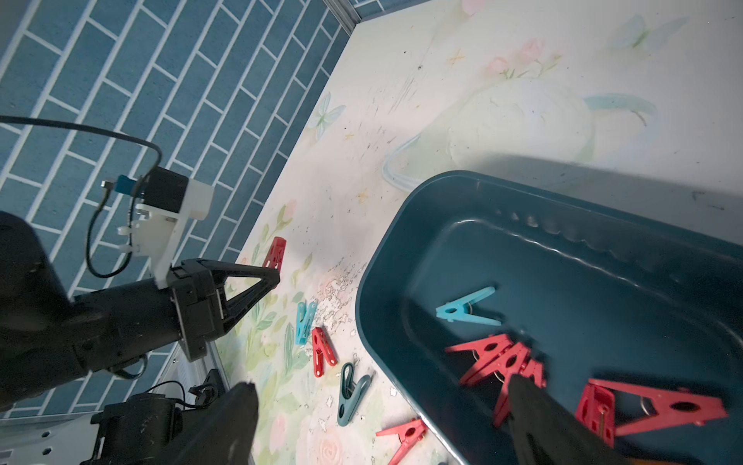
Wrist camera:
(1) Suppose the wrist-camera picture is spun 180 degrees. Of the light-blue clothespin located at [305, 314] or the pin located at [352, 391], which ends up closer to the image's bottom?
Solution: The light-blue clothespin
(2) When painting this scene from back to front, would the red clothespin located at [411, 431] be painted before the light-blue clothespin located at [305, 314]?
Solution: No
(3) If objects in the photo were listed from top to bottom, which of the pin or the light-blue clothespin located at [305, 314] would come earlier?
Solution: The light-blue clothespin
